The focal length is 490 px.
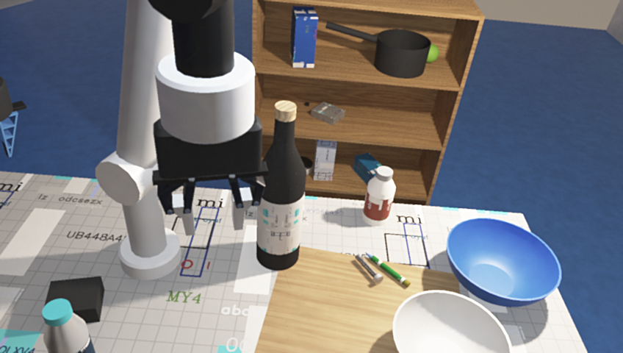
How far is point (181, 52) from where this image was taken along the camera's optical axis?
33.8 cm

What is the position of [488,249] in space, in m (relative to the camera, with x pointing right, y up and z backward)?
(0.327, -0.135, -0.898)

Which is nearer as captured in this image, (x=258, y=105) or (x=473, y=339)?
(x=473, y=339)

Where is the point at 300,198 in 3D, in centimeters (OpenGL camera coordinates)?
(-1.7, -3.5, -76.3)

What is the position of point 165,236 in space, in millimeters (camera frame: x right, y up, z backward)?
(-241, -99, -805)

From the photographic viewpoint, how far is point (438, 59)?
1673 millimetres

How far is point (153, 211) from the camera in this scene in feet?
2.446

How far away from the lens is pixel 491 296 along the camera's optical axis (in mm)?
756

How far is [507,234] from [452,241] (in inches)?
4.33

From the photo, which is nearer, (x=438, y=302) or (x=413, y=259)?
(x=438, y=302)

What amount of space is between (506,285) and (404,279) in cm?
18.2

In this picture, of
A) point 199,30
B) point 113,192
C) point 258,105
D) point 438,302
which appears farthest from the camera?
point 258,105

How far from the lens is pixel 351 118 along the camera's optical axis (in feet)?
5.763

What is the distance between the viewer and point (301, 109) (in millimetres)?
1778

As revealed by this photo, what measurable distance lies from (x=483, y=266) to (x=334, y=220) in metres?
0.284

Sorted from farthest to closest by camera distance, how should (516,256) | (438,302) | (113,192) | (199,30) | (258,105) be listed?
(258,105)
(516,256)
(438,302)
(113,192)
(199,30)

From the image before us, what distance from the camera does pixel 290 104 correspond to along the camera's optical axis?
27.16 inches

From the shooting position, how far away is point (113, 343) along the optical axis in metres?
0.705

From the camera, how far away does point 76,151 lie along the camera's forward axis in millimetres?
2596

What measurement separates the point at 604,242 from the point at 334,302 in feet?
6.862

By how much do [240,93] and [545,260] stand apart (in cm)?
69.8

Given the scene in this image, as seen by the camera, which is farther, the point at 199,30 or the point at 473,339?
the point at 473,339

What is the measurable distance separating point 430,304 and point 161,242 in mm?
443
